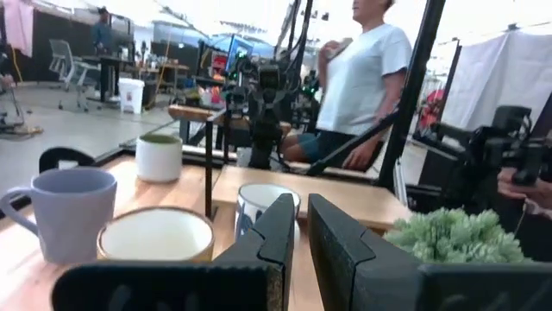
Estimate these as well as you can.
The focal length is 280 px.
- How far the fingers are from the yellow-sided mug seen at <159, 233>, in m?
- 0.201 m in a straight line.
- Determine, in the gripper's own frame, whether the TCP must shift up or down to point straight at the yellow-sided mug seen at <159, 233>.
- Shift down.
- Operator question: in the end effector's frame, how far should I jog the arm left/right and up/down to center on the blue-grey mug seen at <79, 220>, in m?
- It's 0.246 m to the left and 0.127 m down.
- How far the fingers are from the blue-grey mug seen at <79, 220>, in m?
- 0.334 m in a straight line.
